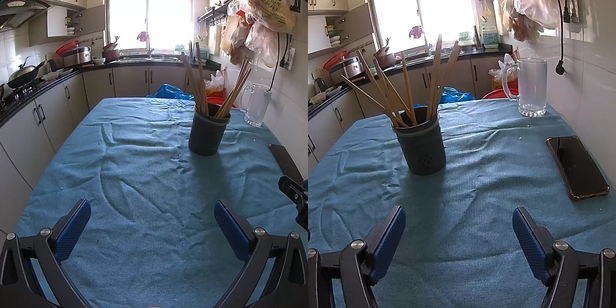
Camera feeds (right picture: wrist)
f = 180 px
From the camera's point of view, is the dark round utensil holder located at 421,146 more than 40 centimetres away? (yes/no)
no
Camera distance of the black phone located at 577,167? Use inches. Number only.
10.6
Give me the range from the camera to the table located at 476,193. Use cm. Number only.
27.1
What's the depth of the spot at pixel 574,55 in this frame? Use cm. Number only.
44.6
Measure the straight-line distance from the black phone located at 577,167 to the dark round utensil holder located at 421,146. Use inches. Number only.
10.7
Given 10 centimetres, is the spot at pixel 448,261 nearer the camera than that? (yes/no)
no
